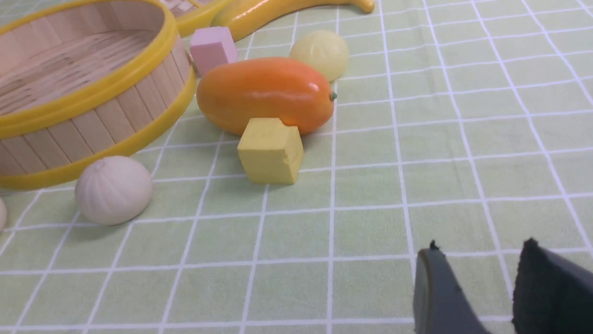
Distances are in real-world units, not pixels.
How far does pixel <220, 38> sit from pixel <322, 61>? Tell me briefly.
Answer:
About 111 mm apart.
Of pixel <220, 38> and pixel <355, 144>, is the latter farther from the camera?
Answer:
no
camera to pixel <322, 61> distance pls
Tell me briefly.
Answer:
About 375 mm from the camera.
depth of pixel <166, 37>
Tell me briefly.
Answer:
About 378 mm from the camera.
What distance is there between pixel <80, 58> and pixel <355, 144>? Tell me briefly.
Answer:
About 319 mm apart.
